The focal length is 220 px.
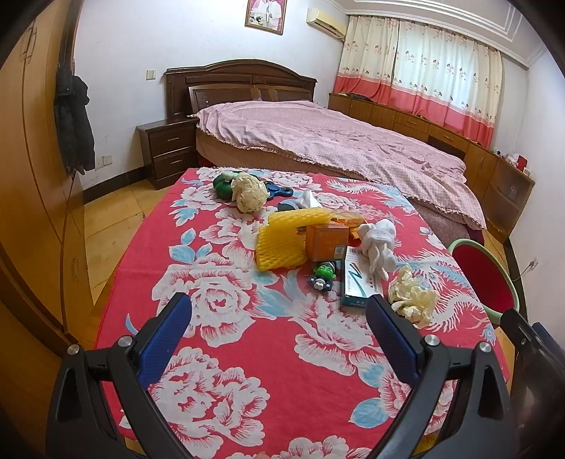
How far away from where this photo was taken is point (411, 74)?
2.131 metres

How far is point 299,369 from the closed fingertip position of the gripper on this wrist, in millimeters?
105

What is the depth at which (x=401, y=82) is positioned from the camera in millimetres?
2311

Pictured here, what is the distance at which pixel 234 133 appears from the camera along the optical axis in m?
1.272

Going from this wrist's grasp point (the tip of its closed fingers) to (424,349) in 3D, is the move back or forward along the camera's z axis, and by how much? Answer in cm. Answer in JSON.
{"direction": "back", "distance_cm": 7.0}

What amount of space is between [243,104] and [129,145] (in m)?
1.092

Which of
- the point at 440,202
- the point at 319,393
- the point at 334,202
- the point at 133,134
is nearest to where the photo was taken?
the point at 319,393

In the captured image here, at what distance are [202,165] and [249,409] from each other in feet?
5.753

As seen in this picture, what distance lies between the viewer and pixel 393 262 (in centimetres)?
22.6

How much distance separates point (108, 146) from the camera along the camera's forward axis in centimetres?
126.7

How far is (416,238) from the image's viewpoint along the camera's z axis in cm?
35.8

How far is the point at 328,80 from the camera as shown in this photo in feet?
9.085

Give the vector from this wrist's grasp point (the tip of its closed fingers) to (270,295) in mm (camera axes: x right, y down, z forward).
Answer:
(-11, 37, 113)

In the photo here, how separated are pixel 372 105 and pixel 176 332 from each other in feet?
11.432

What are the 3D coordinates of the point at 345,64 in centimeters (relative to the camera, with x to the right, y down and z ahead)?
(105.9, -275.9, 263.6)

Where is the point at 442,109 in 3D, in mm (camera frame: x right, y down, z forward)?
(2331, -1788, 2070)

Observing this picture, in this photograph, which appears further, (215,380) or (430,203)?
(430,203)

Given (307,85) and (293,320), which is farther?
(307,85)

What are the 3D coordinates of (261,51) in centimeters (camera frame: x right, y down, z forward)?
(-21.0, -203.4, 178.3)

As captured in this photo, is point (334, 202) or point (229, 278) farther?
point (334, 202)

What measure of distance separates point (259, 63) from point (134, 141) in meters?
1.519

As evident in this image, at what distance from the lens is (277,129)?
3.965 ft

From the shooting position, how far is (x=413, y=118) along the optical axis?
2.281 m

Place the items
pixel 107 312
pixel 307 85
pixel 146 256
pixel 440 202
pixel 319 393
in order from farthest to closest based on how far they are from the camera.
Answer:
pixel 307 85 → pixel 440 202 → pixel 146 256 → pixel 107 312 → pixel 319 393

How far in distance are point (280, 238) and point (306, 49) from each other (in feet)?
10.290

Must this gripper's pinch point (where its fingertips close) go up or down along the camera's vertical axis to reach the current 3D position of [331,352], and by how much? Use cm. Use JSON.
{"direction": "down", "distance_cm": 8.4}

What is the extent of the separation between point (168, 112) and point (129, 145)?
0.459 meters
